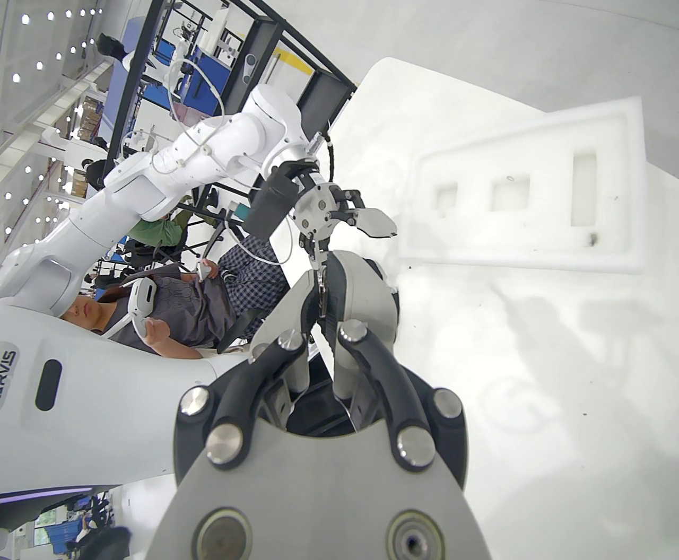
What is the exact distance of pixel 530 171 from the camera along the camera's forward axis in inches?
13.03

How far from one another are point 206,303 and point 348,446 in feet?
3.307

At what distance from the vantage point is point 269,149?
33.9 cm

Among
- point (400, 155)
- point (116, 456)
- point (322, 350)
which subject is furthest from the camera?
point (322, 350)

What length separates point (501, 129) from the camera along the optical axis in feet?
1.153

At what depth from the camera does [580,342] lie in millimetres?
291

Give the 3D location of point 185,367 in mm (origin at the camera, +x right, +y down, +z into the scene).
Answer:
(-296, 198, 494)

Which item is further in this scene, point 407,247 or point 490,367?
point 407,247

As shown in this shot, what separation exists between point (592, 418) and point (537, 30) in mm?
1374

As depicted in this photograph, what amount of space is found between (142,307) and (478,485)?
973 mm

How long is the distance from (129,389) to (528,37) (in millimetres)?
1667

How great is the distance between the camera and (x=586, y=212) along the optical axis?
282 millimetres

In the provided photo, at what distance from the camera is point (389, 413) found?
0.064 meters

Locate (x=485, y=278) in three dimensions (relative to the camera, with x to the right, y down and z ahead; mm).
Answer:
(233, 15, 381)

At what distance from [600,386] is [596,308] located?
9.2 centimetres

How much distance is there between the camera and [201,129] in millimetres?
335

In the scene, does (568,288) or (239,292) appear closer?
(568,288)

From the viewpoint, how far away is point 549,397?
0.302 m

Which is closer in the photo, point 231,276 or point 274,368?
point 274,368

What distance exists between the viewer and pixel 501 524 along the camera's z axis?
1.001ft

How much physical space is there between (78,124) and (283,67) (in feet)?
14.482

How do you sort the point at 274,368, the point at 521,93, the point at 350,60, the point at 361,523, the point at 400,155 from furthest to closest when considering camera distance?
the point at 350,60
the point at 521,93
the point at 400,155
the point at 274,368
the point at 361,523

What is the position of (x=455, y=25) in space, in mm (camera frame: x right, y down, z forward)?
(602, -1205, 1154)
